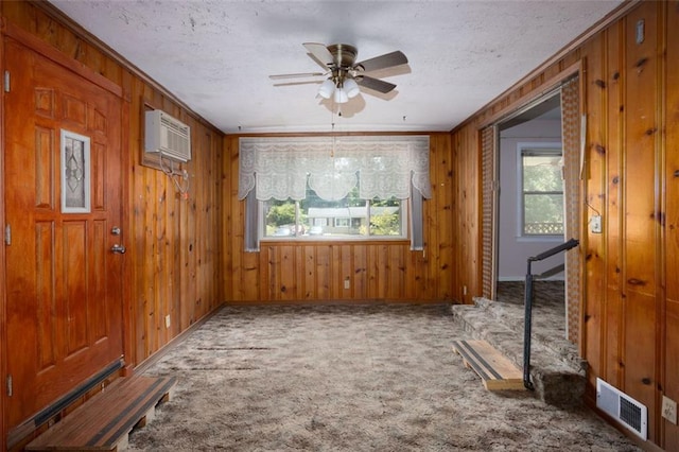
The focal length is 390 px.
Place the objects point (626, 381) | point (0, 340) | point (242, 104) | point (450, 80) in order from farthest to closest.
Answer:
point (242, 104) → point (450, 80) → point (626, 381) → point (0, 340)

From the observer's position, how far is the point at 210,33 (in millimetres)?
2586

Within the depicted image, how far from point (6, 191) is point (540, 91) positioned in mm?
3780

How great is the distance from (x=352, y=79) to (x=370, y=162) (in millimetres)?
2810

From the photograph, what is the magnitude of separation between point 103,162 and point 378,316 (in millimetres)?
3468

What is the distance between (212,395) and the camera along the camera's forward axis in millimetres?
2795

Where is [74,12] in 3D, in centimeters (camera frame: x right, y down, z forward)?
(-156, -126, 229)

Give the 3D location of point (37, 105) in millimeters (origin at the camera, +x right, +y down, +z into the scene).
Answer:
(-1674, -668, 2152)

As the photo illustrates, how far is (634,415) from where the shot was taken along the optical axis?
2188mm

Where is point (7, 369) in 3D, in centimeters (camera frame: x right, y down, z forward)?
(-166, 72, 194)

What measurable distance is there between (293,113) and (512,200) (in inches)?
148

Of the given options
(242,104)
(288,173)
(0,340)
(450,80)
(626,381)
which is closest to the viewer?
(0,340)

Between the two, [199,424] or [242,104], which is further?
[242,104]

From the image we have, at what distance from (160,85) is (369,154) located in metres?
2.90

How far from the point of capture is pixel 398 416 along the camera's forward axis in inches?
97.9

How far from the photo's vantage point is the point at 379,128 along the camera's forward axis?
18.0 ft

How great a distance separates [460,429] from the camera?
2340 millimetres

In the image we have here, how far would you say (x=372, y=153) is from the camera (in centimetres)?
559

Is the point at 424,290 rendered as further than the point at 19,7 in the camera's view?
Yes

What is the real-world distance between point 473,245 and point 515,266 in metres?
1.71

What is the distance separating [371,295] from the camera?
5.67 m

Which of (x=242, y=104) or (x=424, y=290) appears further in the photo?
(x=424, y=290)

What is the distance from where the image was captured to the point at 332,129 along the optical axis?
5.49 m
